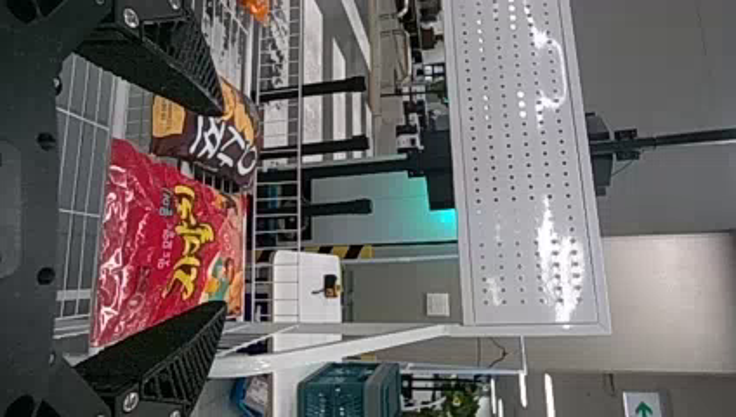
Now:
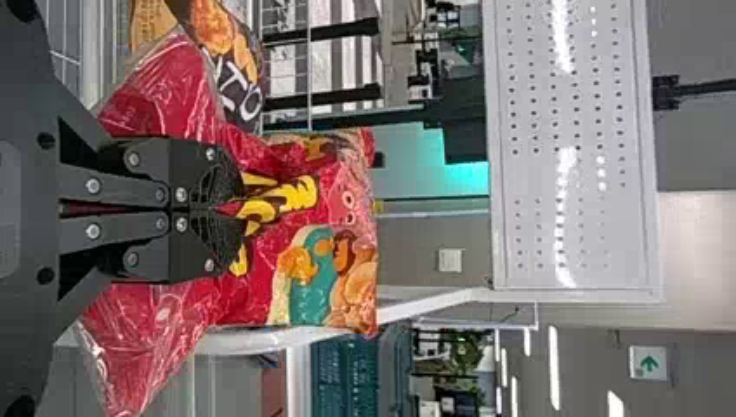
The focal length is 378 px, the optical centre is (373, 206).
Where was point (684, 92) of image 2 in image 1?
[643, 144]
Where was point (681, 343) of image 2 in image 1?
[671, 388]
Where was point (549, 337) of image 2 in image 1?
[545, 387]
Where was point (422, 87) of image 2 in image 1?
[410, 136]
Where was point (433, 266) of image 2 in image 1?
[421, 310]
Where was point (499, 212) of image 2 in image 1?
[465, 255]
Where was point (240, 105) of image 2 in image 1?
[237, 162]
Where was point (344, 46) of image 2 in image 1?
[335, 99]
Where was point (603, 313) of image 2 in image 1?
[590, 357]
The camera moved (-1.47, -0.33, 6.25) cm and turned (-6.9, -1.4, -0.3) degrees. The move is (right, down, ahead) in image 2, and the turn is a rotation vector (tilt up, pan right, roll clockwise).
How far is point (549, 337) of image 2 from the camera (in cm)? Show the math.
Same point in image 1: (545, 387)
Lens distortion: small
Without the rotation = (545, 387) rotated by (6.9, 1.4, 0.3) degrees = (547, 336)
Parallax in x = 547 - 549 = -2 px, too small to triangulate
Depth ≈ 287.2 cm
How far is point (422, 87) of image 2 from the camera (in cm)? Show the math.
Same point in image 1: (410, 136)
Lens distortion: small
Without the rotation = (410, 136) rotated by (6.9, 1.4, 0.3) degrees = (421, 88)
Parallax in x = 421 - 422 = -1 px, too small to triangulate
Depth ≈ 877.6 cm
